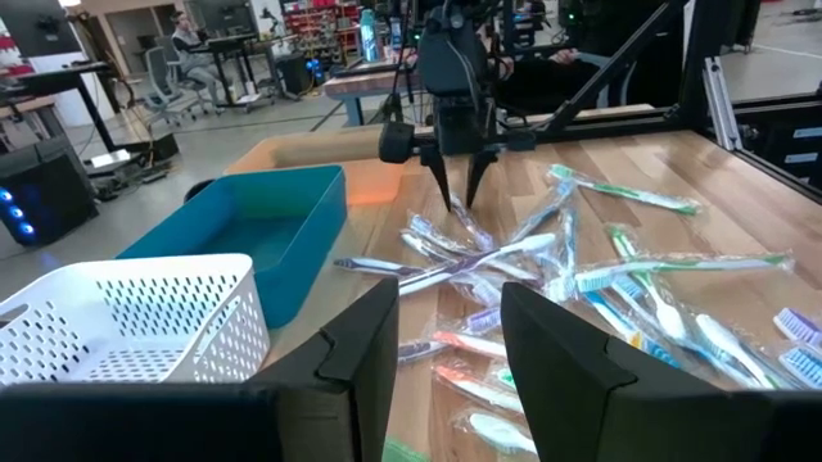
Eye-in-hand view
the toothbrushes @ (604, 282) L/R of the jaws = right
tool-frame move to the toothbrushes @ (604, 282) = right by 0.148 m, down by 0.101 m, forward by 0.215 m
